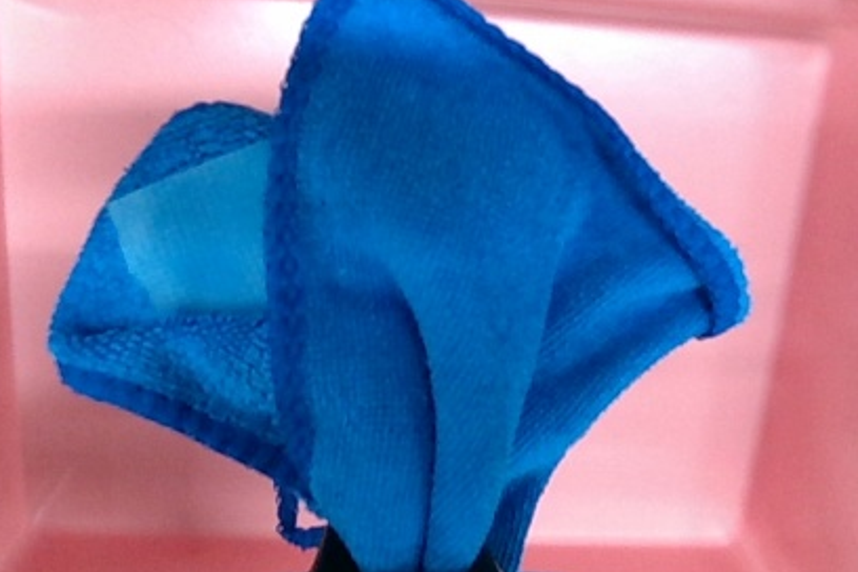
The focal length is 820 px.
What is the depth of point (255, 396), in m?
0.143
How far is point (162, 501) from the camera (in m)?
0.325
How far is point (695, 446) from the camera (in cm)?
33.8
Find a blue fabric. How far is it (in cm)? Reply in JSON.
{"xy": [482, 263], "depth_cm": 13.1}
